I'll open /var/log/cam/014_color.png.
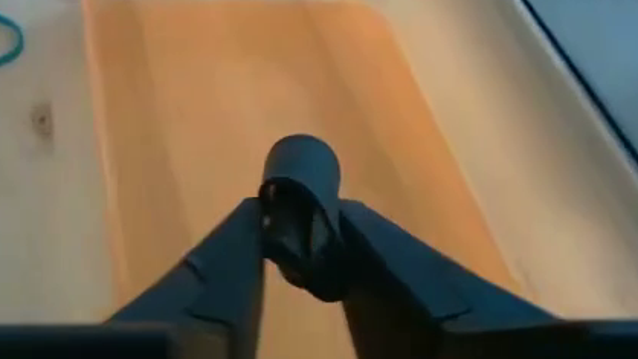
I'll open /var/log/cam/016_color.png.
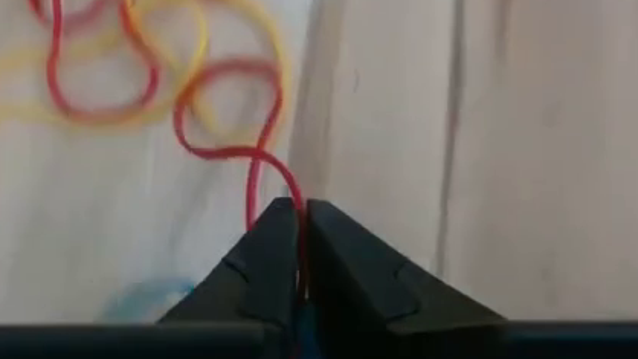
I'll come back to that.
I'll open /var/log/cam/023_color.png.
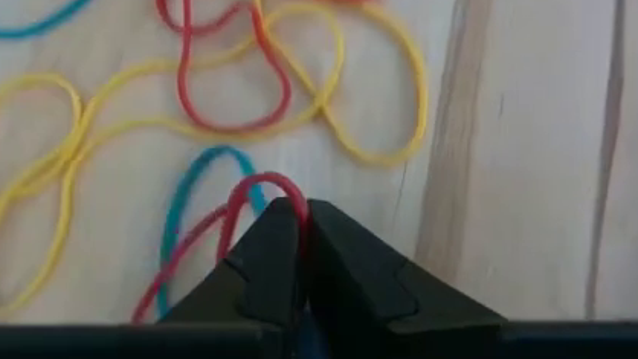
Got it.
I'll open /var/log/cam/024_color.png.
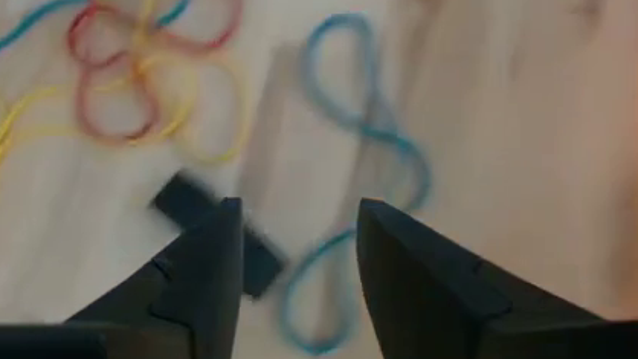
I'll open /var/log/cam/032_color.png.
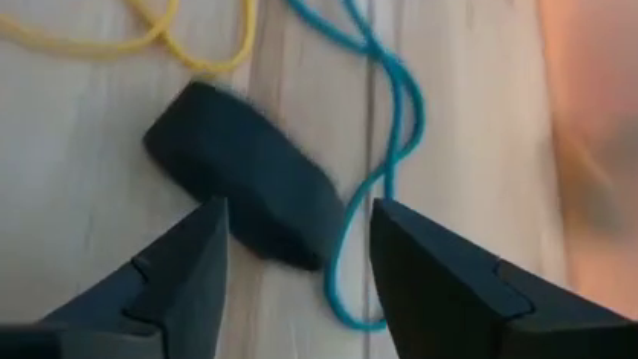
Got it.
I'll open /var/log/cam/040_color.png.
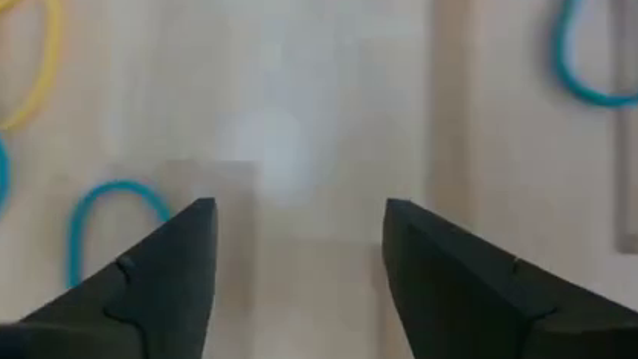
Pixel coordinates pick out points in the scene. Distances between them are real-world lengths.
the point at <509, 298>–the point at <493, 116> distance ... 68mm
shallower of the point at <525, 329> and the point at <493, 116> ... the point at <525, 329>
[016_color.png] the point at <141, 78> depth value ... 146mm
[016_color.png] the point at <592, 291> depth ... 139mm
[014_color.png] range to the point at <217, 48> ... 238mm
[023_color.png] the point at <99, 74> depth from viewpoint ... 153mm
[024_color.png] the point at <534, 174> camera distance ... 204mm
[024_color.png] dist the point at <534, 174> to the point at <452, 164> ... 31mm
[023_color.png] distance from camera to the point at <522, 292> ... 138mm
